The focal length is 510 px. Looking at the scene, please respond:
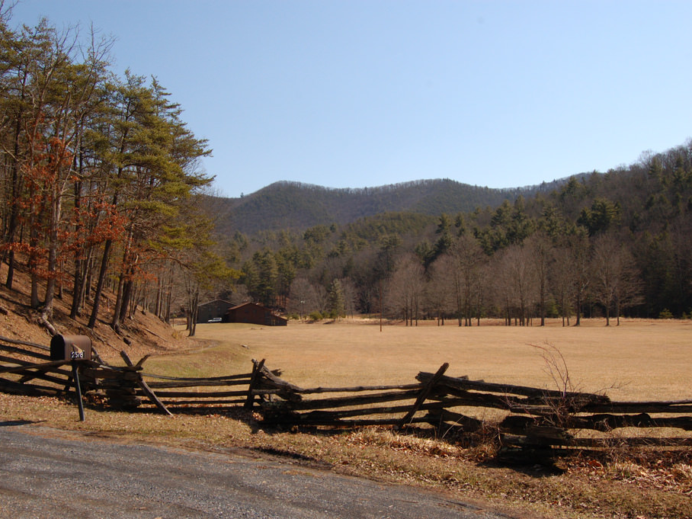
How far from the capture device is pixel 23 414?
396 inches

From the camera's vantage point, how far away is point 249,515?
5.47m

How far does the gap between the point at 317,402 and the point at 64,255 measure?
63.5 feet

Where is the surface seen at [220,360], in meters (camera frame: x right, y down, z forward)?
(-7.23, 5.80, 29.52)

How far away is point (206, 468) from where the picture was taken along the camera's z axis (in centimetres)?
718

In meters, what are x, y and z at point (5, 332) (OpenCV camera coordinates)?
(-13.29, 2.86, 19.82)

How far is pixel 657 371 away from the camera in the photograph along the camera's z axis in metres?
24.1

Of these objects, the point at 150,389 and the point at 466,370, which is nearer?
the point at 150,389

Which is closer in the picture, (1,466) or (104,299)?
(1,466)

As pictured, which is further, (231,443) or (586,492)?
(231,443)

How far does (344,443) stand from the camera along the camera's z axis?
903 centimetres

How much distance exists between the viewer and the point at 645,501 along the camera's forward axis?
245 inches

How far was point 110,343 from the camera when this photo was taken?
1046 inches

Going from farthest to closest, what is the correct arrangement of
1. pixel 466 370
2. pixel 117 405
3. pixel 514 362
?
pixel 514 362, pixel 466 370, pixel 117 405

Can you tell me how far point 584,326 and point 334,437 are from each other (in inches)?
3025

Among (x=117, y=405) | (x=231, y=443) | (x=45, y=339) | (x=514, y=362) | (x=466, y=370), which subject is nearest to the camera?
(x=231, y=443)

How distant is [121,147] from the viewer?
2726 cm

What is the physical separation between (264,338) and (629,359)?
34794 mm

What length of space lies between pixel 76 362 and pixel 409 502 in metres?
7.36

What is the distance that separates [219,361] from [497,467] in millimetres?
23473

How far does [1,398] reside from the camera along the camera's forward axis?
1134 cm

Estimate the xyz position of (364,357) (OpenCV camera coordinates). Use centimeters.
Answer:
(135, 709, 3738)

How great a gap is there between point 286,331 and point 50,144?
51748 mm
